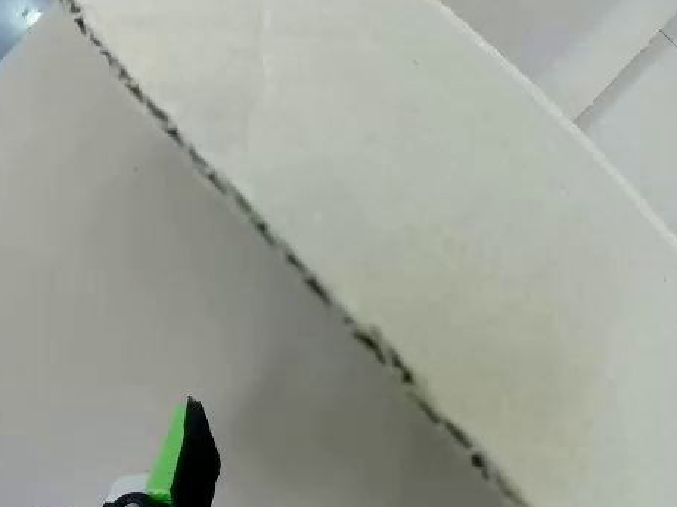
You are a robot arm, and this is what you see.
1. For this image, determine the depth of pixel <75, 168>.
27.6 cm from the camera.
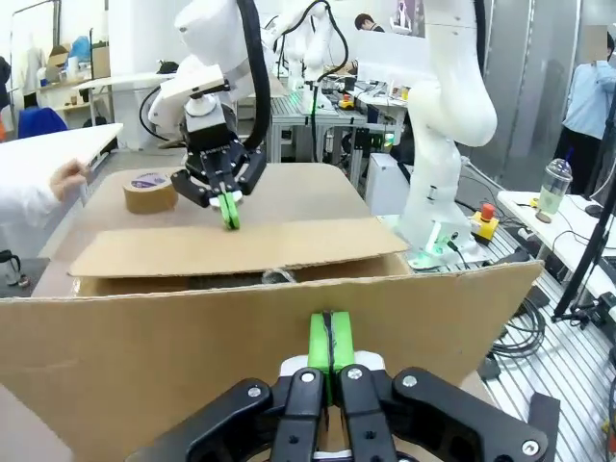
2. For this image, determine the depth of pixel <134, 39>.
268.3 cm from the camera.
